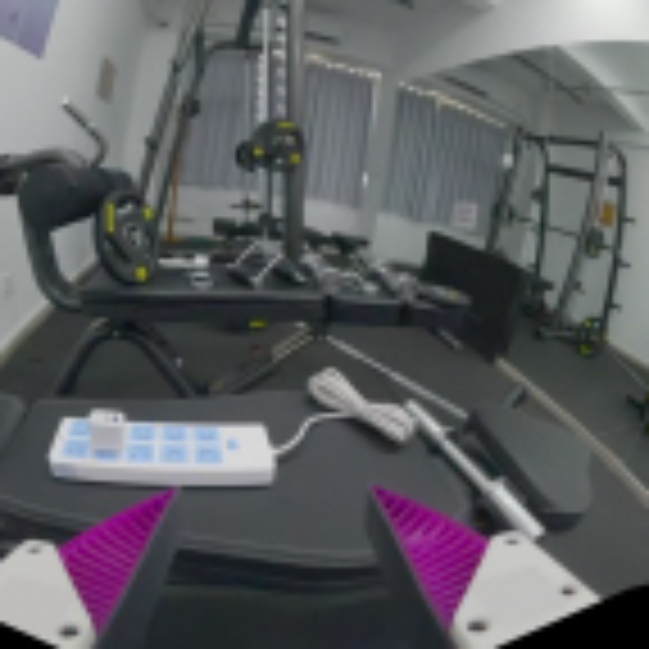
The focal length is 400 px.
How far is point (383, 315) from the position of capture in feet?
3.771

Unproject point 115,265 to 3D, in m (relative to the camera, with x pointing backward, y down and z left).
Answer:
(-0.856, -0.149, 0.497)

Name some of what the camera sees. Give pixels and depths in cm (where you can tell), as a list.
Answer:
- white charger (106,433): 41.7 cm
- weight bench (20,183)
- white cable (365,410)
- rack (578,224)
- dark table (43,492): 35.5 cm
- white power strip (156,442): 46.8 cm

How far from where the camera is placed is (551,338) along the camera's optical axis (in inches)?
139.25

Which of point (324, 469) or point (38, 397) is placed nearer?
point (324, 469)

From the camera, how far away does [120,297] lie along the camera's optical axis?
874 mm

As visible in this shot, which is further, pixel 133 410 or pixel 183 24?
pixel 183 24

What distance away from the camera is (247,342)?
7.218 ft

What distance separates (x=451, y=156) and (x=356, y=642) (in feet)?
18.139

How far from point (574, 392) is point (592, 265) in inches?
98.75

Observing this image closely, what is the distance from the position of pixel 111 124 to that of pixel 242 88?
188.6cm

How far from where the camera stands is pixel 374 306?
1127 mm

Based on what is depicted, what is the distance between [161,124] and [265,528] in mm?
2243

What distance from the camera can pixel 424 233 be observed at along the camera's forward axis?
5.332 m

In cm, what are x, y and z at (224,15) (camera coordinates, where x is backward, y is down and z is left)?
(-322.1, -339.4, 94.5)

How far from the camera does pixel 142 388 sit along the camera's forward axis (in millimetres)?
1582

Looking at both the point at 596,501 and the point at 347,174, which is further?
the point at 347,174

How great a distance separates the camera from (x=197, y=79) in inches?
112.33
